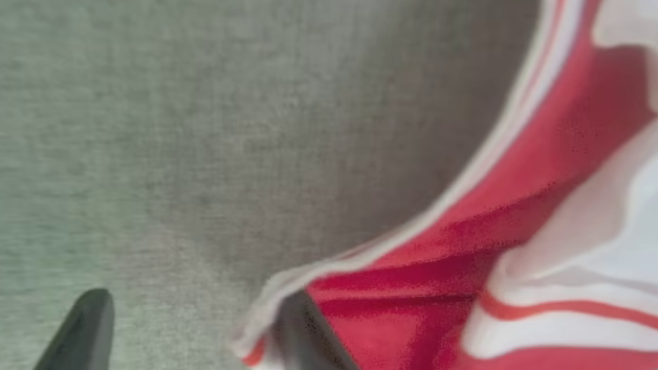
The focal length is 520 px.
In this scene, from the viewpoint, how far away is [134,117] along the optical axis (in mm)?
94

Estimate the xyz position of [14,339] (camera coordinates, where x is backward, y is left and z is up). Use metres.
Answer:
(-0.113, 0.078, -0.039)

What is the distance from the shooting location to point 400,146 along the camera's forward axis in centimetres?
11.7

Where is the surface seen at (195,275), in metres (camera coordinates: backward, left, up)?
(-0.120, 0.032, -0.022)

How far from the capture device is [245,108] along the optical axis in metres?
0.10

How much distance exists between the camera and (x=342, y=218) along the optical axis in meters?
0.12

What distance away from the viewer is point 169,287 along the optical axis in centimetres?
11.9

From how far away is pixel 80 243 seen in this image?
105 millimetres

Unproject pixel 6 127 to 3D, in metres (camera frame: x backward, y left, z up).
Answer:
(-0.086, 0.060, 0.011)

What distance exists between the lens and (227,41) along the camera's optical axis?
0.09 meters

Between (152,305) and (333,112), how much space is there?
6.3cm

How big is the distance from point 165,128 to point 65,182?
0.94 inches

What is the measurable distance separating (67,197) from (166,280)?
0.03m

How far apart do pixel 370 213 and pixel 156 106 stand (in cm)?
5.6

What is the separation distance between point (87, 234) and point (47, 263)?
0.041 ft

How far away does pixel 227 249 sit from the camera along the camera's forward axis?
119 millimetres

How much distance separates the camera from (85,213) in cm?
10.2
